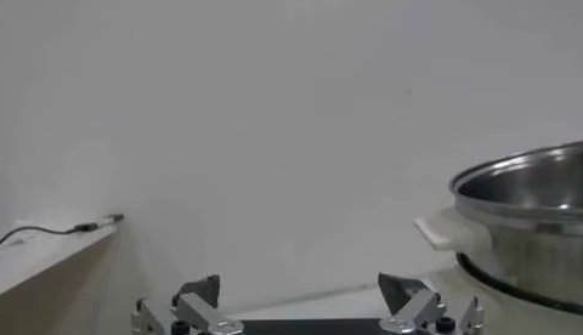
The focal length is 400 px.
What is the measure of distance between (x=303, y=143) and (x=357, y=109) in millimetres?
108

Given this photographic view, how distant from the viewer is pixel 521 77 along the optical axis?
66.2 centimetres

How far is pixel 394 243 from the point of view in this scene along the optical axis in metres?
0.705

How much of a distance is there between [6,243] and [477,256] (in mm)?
766

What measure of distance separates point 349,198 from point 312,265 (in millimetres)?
138

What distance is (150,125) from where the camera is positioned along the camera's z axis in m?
0.702

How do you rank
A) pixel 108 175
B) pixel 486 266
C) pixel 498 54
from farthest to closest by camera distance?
pixel 108 175, pixel 498 54, pixel 486 266

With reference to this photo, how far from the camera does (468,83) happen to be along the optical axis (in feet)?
2.189

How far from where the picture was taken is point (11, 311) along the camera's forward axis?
75.4 cm

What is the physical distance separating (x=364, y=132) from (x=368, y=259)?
22.4 cm

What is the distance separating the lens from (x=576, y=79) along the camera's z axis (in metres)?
0.660

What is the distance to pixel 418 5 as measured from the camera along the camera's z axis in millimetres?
658

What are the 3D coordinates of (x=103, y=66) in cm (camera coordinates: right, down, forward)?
(-32.9, -17.7, 69.5)

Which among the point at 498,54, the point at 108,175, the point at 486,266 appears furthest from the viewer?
the point at 108,175

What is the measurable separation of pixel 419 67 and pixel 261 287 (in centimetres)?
47.0

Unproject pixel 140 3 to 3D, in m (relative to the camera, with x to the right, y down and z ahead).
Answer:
(-0.257, -0.278, 0.680)

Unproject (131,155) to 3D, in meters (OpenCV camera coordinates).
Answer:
(-0.288, -0.020, 0.710)

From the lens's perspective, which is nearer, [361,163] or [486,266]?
[486,266]

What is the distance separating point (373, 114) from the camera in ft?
2.231

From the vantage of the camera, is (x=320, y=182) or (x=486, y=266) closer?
(x=486, y=266)

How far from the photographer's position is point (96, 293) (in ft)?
2.436

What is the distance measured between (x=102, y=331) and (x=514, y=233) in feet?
2.468
